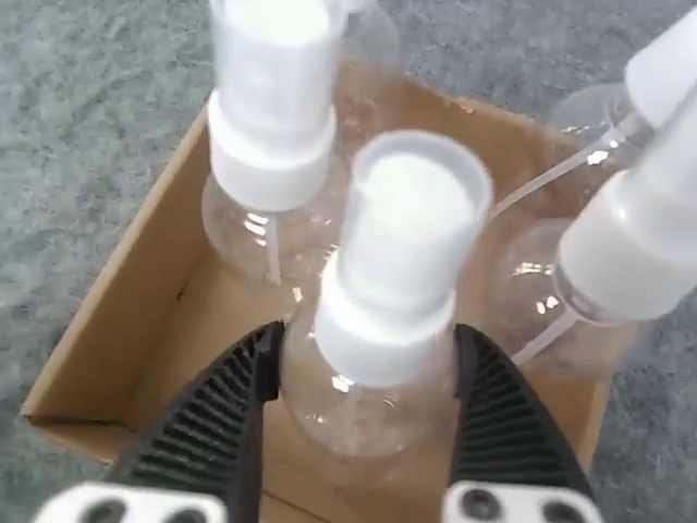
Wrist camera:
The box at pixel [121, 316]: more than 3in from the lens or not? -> yes
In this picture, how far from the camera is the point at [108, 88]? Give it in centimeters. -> 23.5cm
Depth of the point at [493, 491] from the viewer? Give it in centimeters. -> 7.9cm
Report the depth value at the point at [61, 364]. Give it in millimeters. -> 159mm
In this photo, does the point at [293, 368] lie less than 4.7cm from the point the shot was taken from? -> no
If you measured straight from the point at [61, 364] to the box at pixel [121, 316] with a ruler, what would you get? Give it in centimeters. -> 2.9cm
